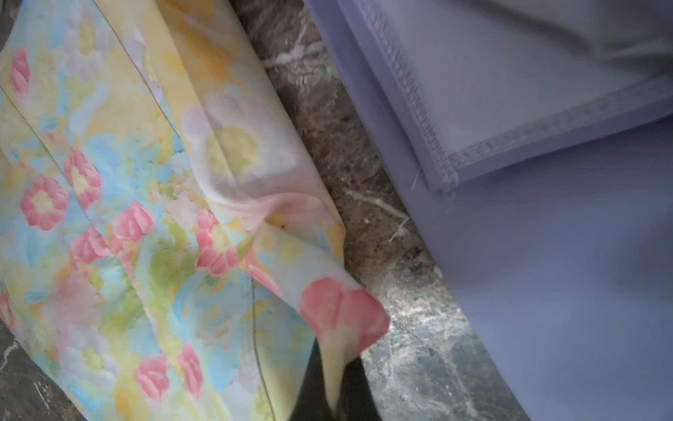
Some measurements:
### Farther one, the surface at (321, 385) or the surface at (491, 219)? Use a full sentence.
Out of the surface at (321, 385) and the surface at (491, 219), the one further from the camera is the surface at (491, 219).

### Farther one, the surface at (151, 250) or the surface at (547, 217)? Use a full sentence.
Out of the surface at (151, 250) and the surface at (547, 217), the one further from the camera is the surface at (151, 250).

### Estimate how far from the lens the lavender skirt at (564, 272) is. Use a full sentence.
The distance between the camera and the lavender skirt at (564, 272) comes out to 9.9 centimeters.

### Checking: how far is the surface at (412, 198) from my camera right now? Use a full sentence.
Relative to the camera, the surface at (412, 198) sits at a depth of 11.2 centimeters.

### does the camera sit more than 5 centimeters from the surface at (475, 325)
yep

### Give me the depth of the surface at (213, 112). Use a full sentence.
The estimated depth of the surface at (213, 112) from the camera is 10.6 centimeters.

